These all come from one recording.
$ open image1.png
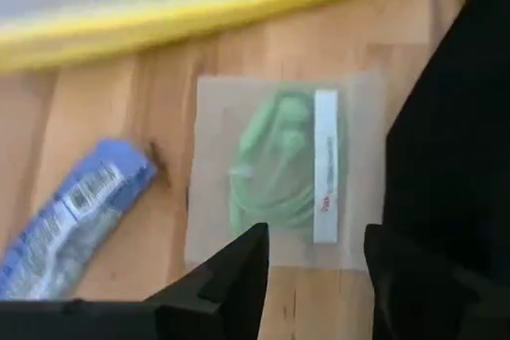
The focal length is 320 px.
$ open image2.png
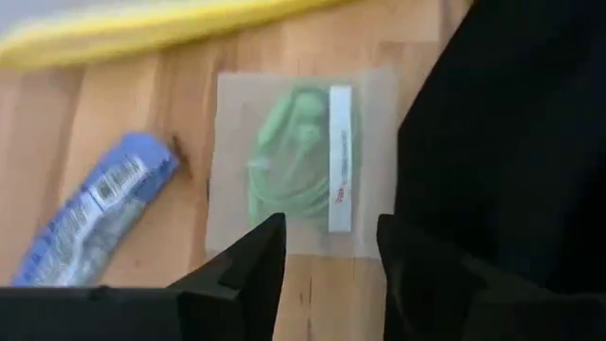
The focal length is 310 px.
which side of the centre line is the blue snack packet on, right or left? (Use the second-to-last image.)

Left.

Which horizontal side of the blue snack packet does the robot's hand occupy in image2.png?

Right.

